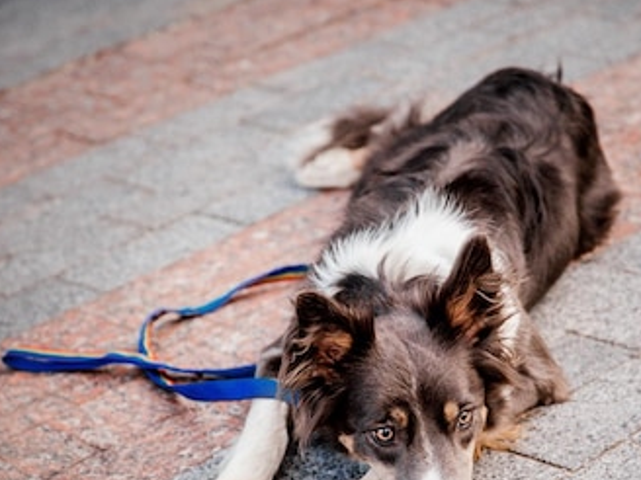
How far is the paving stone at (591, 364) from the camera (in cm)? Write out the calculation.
Edge pixels: (568, 384), (633, 351)
Physical size ≈ 28.5 cm
Size in the image = √((633 − 568)² + (384 − 351)²) = 73 px
Focal length ≈ 1300 px
Depth = focal length × physical size ÷ size in the image = 1300 × 28.5 ÷ 73 = 507.5 cm
